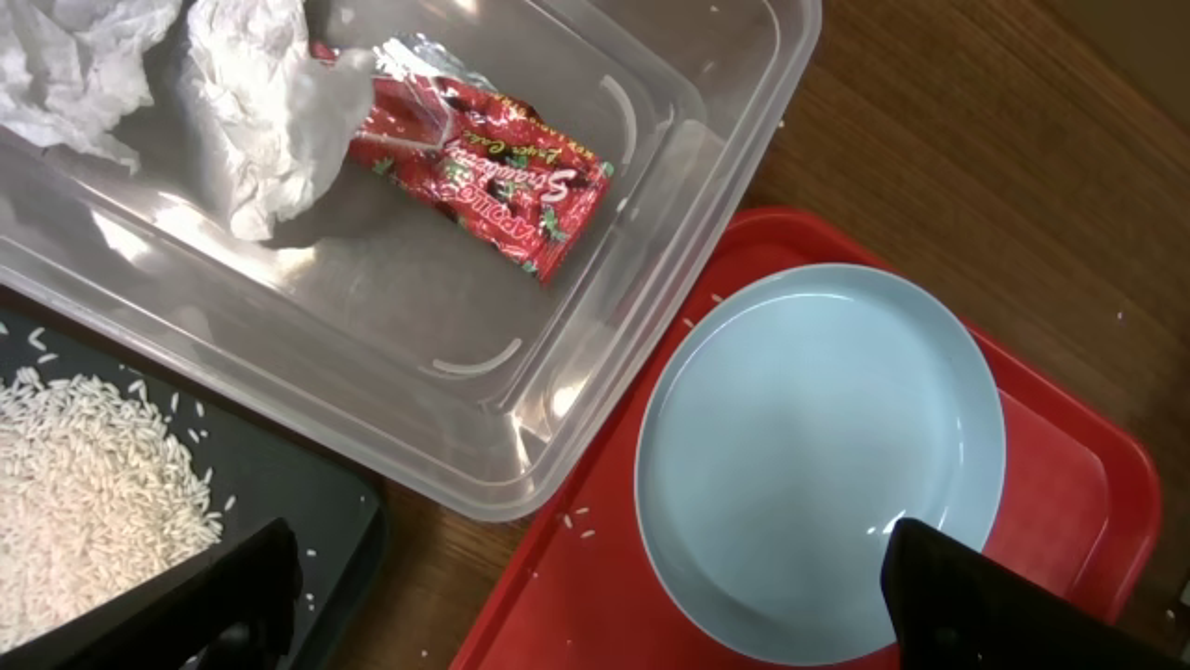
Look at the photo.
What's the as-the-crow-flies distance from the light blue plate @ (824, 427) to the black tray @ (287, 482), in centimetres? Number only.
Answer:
24.5
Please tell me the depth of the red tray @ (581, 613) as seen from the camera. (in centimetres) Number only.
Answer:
27.7
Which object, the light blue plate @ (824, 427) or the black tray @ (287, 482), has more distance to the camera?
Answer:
light blue plate
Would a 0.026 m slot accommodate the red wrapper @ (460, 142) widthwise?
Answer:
no
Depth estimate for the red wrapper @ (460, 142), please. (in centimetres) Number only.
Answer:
23.3
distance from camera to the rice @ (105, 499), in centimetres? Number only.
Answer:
23.8
